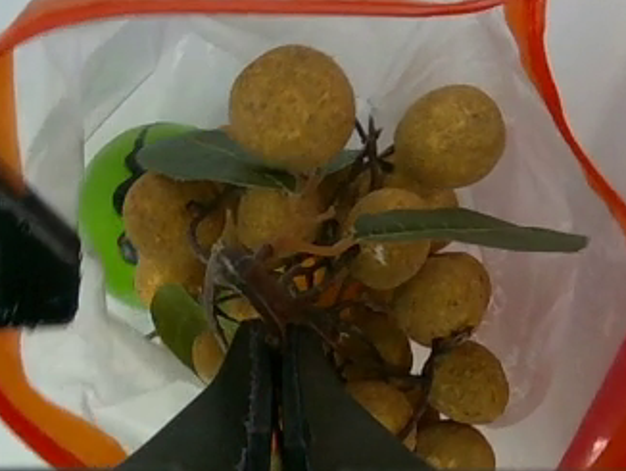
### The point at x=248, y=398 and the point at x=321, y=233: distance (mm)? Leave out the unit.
73

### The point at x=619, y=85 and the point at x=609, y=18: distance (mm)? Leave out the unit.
32

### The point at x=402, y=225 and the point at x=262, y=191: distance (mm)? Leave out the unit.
32

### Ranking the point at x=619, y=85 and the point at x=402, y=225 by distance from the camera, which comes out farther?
point at x=619, y=85

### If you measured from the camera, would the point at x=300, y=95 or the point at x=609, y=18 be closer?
point at x=300, y=95

